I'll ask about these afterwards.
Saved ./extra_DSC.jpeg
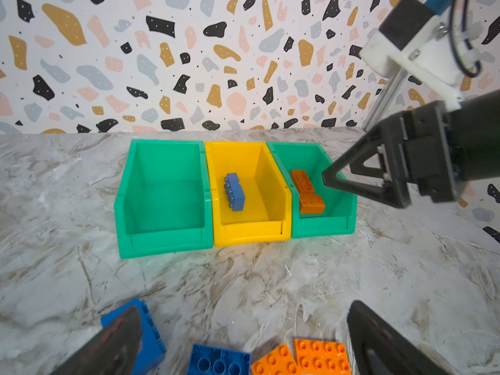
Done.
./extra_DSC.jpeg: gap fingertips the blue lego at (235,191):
28.1 centimetres.
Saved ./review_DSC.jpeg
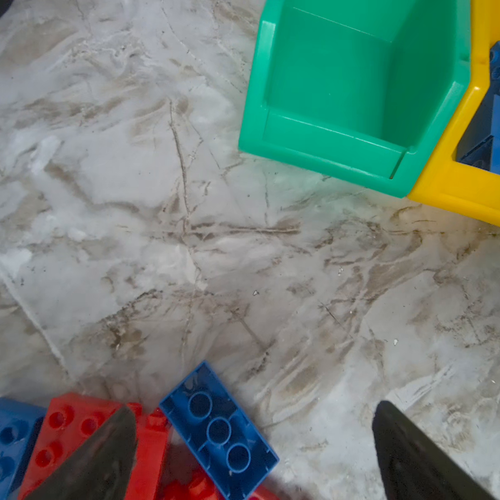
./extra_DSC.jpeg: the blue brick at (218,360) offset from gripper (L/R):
Left by 2.6 centimetres.
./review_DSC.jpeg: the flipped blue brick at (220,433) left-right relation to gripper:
Left.
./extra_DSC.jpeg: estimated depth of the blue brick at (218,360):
21.7 centimetres.
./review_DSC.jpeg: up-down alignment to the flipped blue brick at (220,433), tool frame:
Down by 5.9 centimetres.
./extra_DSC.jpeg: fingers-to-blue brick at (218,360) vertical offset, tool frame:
Down by 15.2 centimetres.
